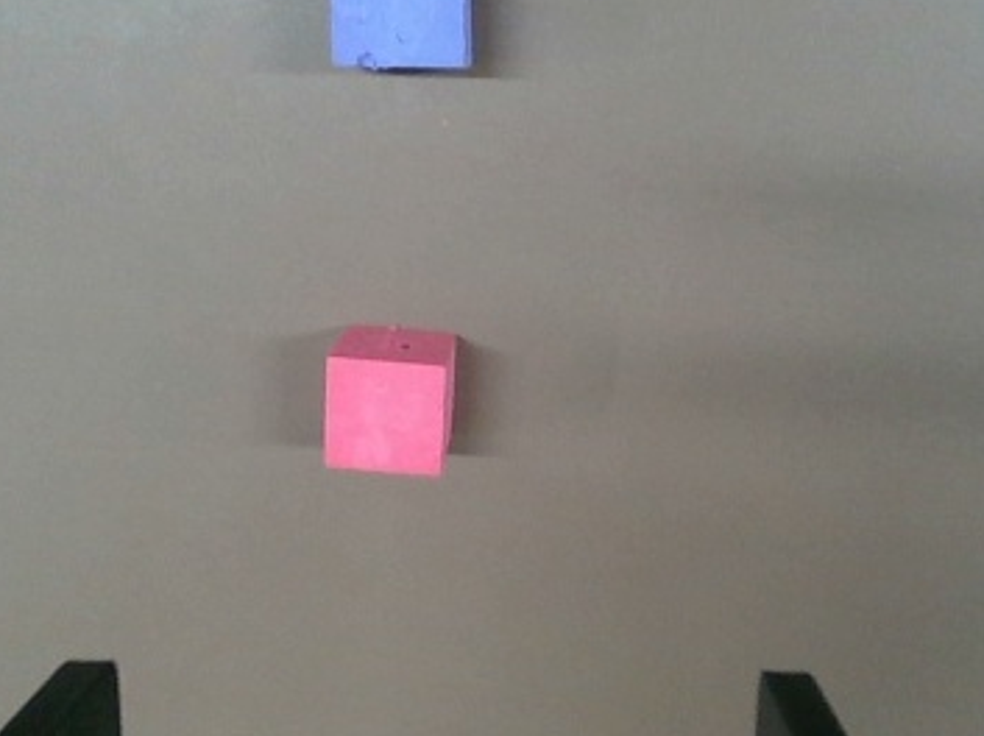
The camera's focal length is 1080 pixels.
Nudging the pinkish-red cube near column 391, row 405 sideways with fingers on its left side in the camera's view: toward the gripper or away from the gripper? toward the gripper
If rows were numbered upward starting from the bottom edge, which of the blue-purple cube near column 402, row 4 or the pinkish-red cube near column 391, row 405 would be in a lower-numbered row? the pinkish-red cube
